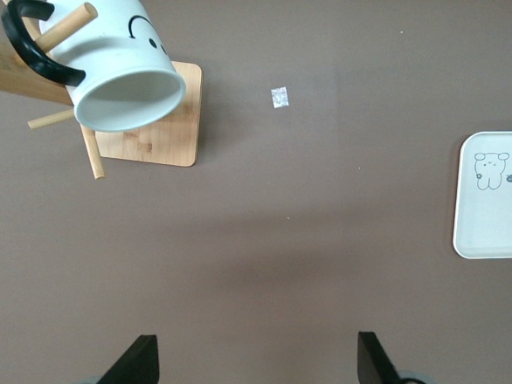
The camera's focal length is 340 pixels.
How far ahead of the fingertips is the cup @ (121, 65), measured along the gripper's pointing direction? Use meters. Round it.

0.11m.

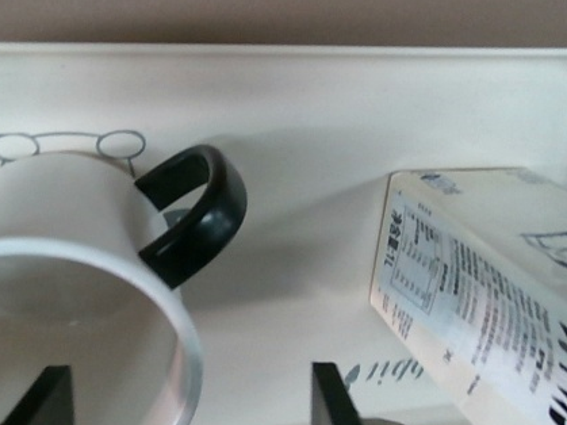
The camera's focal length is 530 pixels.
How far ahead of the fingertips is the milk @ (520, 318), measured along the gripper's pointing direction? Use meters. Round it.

0.01m.

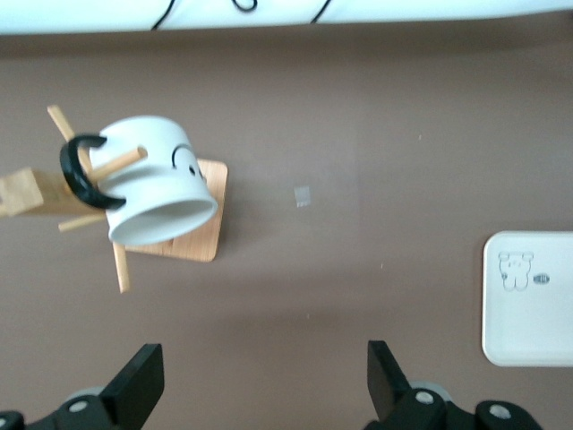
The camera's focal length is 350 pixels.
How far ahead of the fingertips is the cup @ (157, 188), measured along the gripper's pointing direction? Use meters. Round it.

0.12m.

